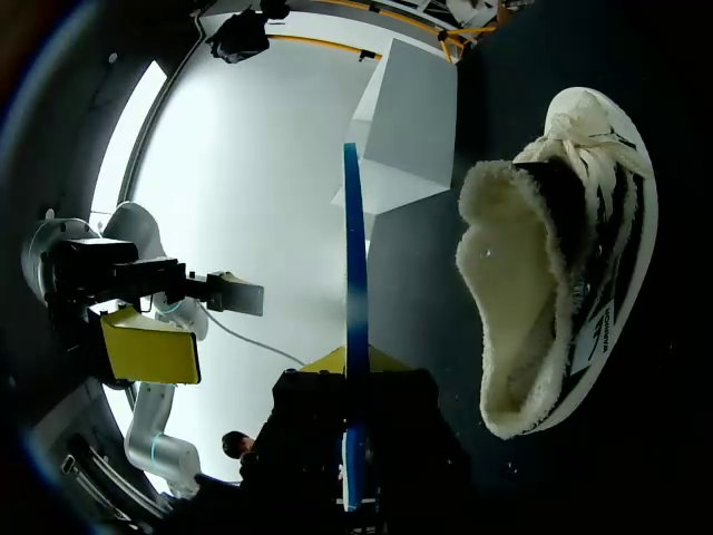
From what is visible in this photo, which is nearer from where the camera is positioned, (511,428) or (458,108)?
(511,428)

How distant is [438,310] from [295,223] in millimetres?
1313

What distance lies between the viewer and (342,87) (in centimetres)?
136.5

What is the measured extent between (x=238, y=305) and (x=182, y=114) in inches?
81.51

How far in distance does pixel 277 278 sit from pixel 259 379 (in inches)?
30.25

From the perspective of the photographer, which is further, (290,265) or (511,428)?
(290,265)

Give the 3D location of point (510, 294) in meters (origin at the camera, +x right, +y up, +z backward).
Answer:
(0.092, -0.018, -0.120)

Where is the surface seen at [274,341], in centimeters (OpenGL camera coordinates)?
(-59.2, -54.4, -152.9)

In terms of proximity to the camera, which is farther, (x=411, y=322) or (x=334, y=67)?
(x=334, y=67)

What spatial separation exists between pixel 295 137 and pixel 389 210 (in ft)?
3.90

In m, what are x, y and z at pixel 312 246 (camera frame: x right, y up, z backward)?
(-0.298, 0.115, -1.508)

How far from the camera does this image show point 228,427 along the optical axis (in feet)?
4.53

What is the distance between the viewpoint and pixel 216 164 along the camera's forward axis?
1.31 metres

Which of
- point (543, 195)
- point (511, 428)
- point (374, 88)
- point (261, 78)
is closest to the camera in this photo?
point (543, 195)

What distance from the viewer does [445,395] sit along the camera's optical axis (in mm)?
242

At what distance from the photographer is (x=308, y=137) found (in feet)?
4.59

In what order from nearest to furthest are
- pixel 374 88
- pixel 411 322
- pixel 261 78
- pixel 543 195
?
pixel 543 195
pixel 411 322
pixel 374 88
pixel 261 78

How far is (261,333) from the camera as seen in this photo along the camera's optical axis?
150.0 cm

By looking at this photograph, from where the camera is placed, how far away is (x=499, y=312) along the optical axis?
12.7 cm

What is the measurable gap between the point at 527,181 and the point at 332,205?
58.89 inches

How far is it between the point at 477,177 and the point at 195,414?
7.329 ft

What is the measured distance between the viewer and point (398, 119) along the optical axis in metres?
0.30

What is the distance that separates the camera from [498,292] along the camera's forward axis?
12.4 centimetres
